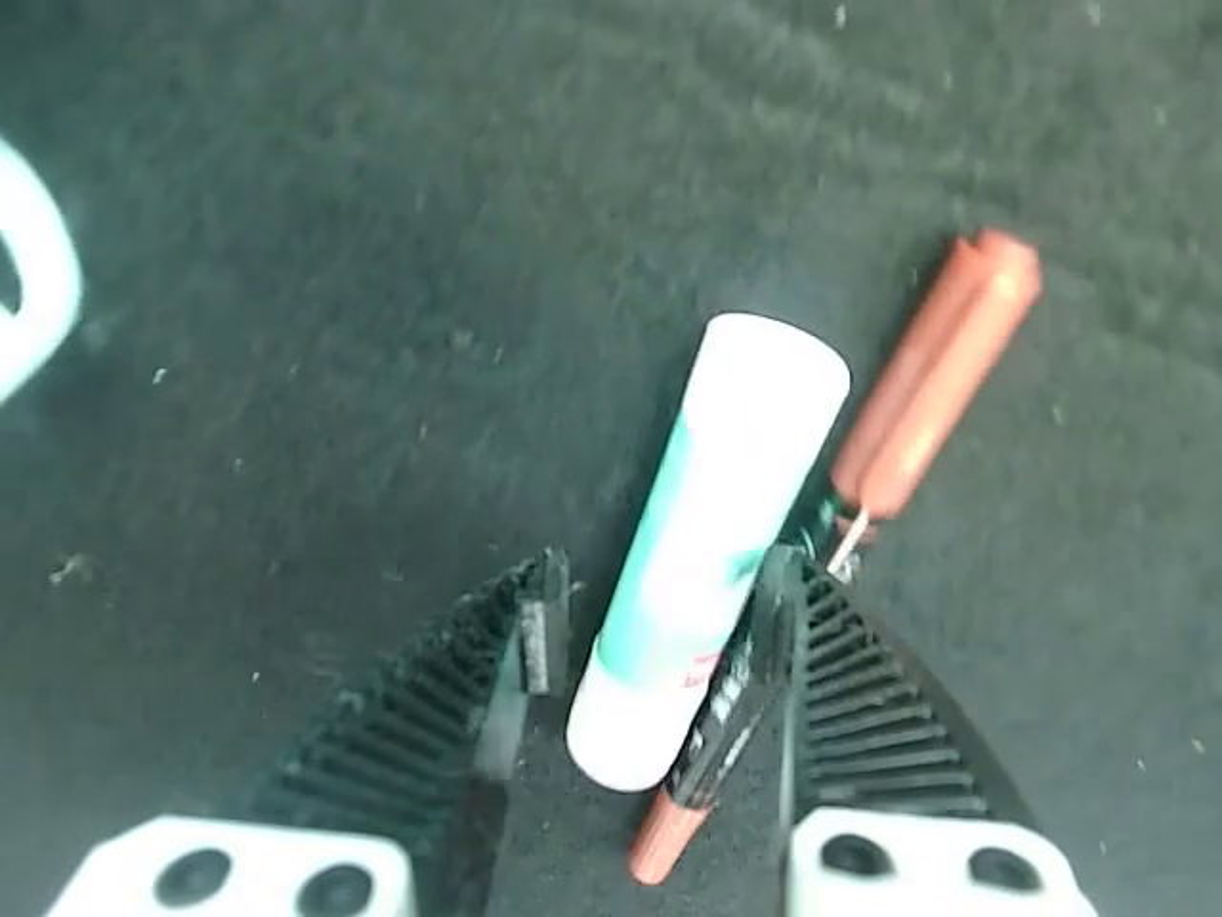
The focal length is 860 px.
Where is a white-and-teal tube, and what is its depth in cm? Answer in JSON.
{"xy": [715, 507], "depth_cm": 13.1}
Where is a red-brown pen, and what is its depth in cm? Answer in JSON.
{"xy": [936, 384], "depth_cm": 12.8}
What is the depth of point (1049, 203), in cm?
12.3
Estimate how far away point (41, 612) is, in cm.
16.3
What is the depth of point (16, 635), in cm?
16.6
